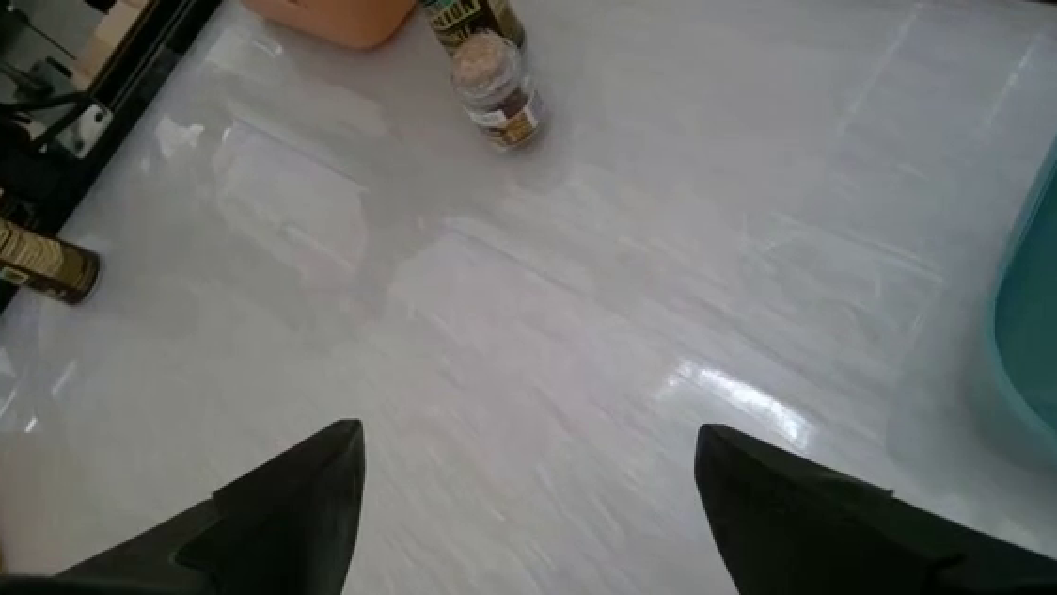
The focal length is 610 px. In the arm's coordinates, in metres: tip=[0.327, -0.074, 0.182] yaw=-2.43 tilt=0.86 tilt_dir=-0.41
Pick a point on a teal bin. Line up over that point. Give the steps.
Teal bin: pixel (1039, 434)
Where the gripper would land: (691, 527)
Gap right in the picture: about 0.105 m
Gap up in the picture: about 0.016 m
Picture right, in the arm's axes = (cos(yaw), sin(yaw)) = (cos(-2.43), sin(-2.43)) = (-0.757, -0.653)
Picture up, in the arm's axes = (-sin(yaw), cos(yaw)) = (0.653, -0.757)
Move = gap right * picture right + gap up * picture up = 0.105 * (-0.757, -0.653) + 0.016 * (0.653, -0.757) = (-0.069, -0.081) m
Goal = tip + move = (0.327, -0.074) + (-0.069, -0.081) = (0.258, -0.155) m
Length of the move = sqrt((-0.069)^2 + (-0.081)^2) = 0.106 m
Lined up before moving (within 0.02 m)? 0.106 >= 0.02, so no
